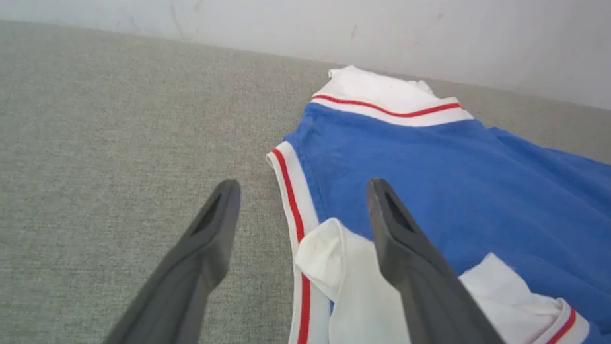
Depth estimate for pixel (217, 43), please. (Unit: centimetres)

49

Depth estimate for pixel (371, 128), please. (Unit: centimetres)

27

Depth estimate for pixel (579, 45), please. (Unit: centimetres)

53

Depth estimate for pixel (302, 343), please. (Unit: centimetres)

16

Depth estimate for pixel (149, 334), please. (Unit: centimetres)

6

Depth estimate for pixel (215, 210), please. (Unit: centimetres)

9

